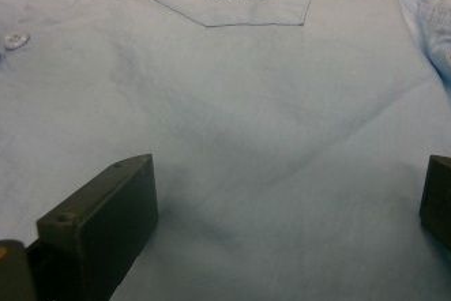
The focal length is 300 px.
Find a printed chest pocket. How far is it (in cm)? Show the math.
Location: (233, 3)
Edge pixels: (162, 4), (308, 4)
Span in pixels = 308 - 162 = 146 px
Real span ≈ 7.7 cm
Distance from the camera = focal length · real span / span in pixels = 300 · 7.7 / 146 = 15.8 cm
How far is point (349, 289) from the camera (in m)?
0.089
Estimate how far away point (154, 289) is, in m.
0.089
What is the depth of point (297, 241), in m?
0.095
